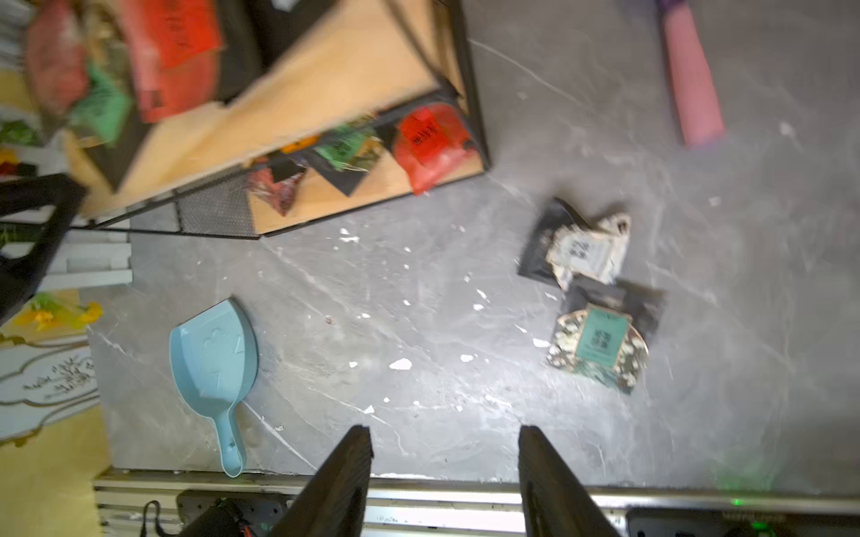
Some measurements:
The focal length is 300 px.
Q: If the teal bag near (600,339) were shoved to the right across the picture, would it head toward the middle or the edge?
A) the middle
B) the edge
A: B) the edge
Q: If the camera were level and pointing due south, would the teal bag near (600,339) be toward the west or east?
A) west
B) east
A: A) west
Q: If a hook dragged the crumpled white bag near (586,251) horizontally until it lined up with the picture's centre, would it move left or right?
A) left
B) right
A: A) left
